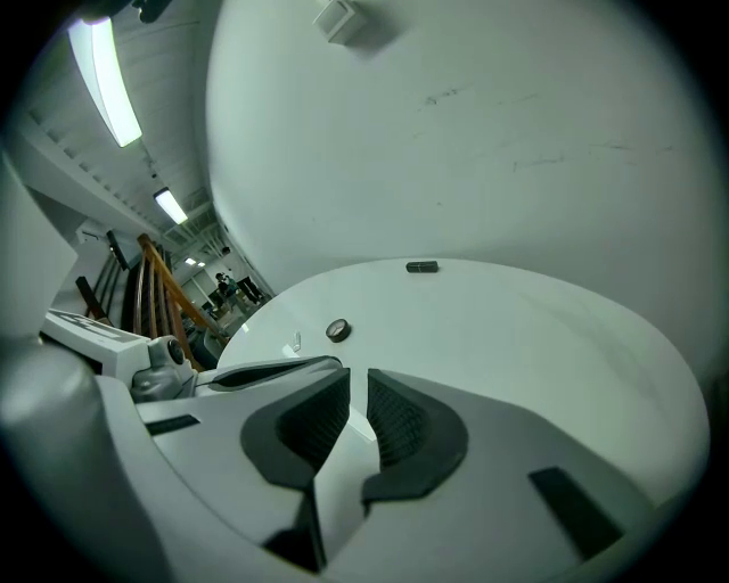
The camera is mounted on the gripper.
Question: Depth estimate for the surface at column 316, row 360, please. I need it in cm. Just the number.
Answer: 12.5

Question: Would you say the surface at column 231, row 375 sits under 4 cm away from the camera?
Answer: no

Question: The surface at column 254, row 344 closer than the surface at column 409, row 354?
Answer: no

Question: depth from camera for the surface at column 383, row 281
I need it in cm. Just the number.
Answer: 44.1

Question: What is the distance between the camera and the surface at column 483, row 262? I need it in cm. Just the number.
Answer: 31.1

